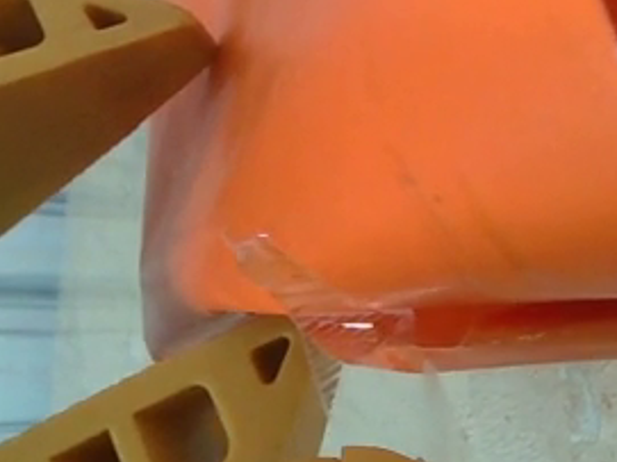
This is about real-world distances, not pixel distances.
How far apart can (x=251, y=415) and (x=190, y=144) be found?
50 mm

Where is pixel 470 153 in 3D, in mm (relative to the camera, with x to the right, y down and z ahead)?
(11, -5, 60)

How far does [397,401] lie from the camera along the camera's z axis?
0.224 metres

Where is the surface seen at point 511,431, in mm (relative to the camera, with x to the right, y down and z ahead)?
(41, 40, 183)

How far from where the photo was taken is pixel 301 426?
119 millimetres

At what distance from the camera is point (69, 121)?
0.481 ft

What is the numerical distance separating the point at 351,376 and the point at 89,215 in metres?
0.380

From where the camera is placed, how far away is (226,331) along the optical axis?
12.0cm

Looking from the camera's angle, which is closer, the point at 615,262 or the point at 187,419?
the point at 615,262

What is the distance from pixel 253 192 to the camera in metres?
0.103

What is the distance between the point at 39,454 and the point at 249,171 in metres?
0.042

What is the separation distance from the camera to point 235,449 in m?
0.114

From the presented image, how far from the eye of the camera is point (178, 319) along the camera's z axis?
0.140 meters

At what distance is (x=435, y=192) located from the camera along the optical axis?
0.066 metres

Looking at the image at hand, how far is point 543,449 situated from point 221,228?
0.302 ft

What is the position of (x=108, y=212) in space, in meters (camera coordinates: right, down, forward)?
(-0.121, -0.012, 0.547)

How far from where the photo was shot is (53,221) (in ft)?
2.281

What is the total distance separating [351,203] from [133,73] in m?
0.076

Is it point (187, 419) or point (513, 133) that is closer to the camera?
point (513, 133)

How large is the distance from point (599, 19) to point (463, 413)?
0.529ft
